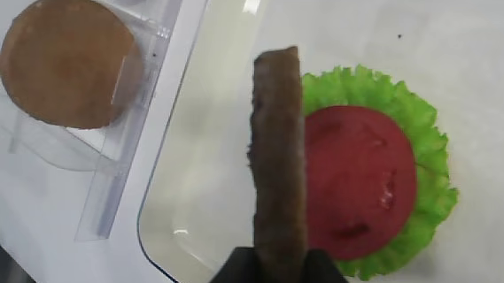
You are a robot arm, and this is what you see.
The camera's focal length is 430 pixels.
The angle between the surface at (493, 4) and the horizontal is 3 deg.
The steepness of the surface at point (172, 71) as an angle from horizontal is 0 deg.
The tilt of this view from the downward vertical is 35 deg.
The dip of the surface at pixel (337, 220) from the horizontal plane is 2 deg.
